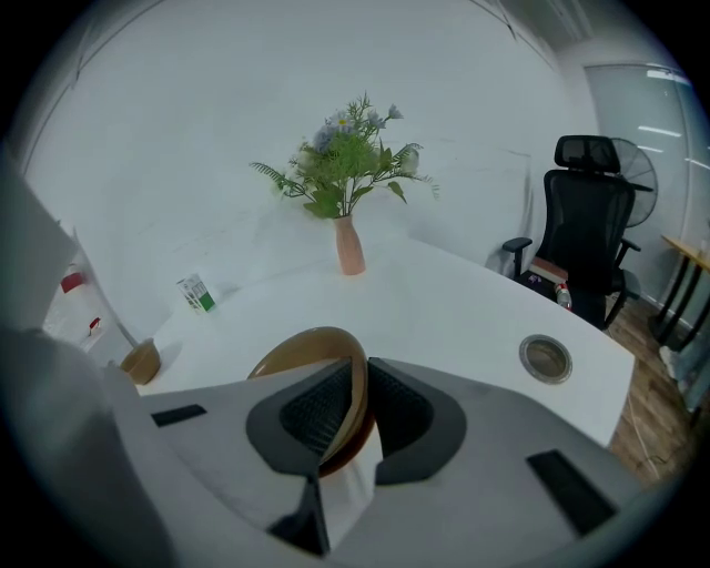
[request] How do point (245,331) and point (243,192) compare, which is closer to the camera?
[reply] Point (245,331)
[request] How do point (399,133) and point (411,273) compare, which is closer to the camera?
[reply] Point (411,273)
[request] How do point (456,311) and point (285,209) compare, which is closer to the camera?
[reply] Point (456,311)
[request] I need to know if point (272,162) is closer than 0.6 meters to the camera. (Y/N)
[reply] Y
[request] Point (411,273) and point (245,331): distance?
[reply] 0.346 meters
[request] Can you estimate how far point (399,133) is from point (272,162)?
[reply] 0.381 meters
